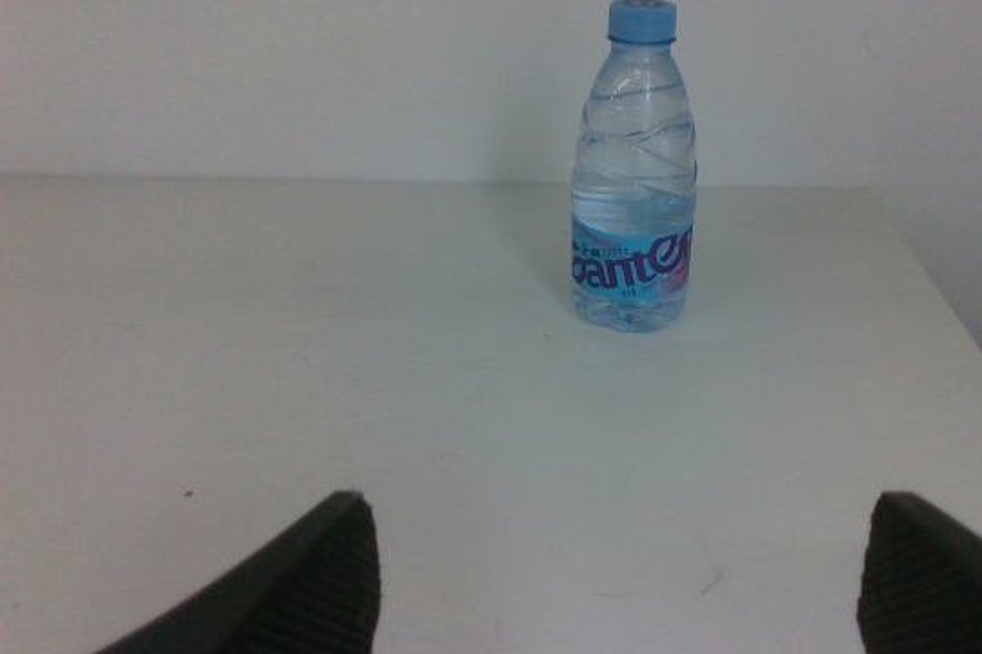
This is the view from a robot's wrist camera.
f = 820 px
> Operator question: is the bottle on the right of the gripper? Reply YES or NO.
YES
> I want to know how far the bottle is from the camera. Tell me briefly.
Estimated at 0.408 m.
